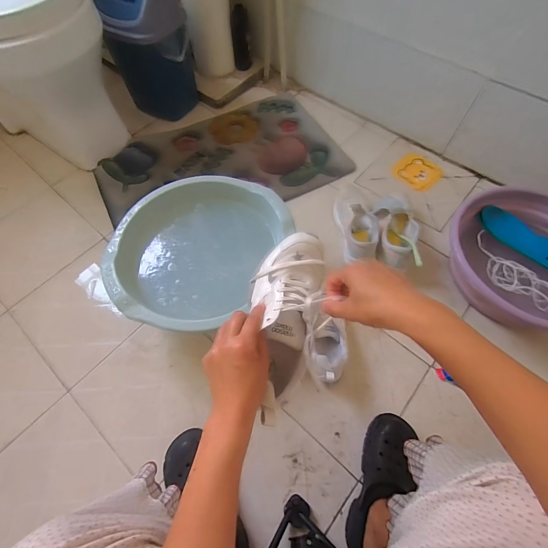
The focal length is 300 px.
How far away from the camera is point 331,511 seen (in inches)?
23.15

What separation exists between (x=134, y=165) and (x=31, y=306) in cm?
50.7

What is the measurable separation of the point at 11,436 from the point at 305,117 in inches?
48.13

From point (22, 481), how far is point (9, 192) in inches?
31.74

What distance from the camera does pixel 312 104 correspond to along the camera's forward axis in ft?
3.68

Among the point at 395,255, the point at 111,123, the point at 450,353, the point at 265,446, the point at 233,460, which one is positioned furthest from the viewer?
the point at 111,123

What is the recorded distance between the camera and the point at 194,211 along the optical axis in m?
0.76

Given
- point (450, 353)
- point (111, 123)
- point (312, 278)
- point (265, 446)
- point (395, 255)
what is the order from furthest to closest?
point (111, 123) → point (395, 255) → point (265, 446) → point (312, 278) → point (450, 353)

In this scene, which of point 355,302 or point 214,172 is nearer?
point 355,302

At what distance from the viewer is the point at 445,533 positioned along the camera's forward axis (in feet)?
0.91

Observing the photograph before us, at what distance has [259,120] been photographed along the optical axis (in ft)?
3.57

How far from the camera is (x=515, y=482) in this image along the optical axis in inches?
9.79

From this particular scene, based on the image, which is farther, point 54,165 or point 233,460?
point 54,165

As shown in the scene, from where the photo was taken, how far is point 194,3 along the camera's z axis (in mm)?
1005

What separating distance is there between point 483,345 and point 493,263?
62.3 centimetres

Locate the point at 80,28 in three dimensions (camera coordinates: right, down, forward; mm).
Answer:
(-452, -573, 705)

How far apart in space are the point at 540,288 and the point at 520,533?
0.68 m

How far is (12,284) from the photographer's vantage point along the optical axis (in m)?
0.81

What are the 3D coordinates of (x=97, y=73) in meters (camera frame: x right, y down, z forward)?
(-0.472, -0.536, 0.807)

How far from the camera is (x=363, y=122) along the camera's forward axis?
107.5 centimetres

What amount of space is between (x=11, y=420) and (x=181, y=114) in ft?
3.42

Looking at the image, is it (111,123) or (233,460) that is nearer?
(233,460)

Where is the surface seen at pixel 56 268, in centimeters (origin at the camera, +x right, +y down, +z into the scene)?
(-60.0, -1.5, 83.1)
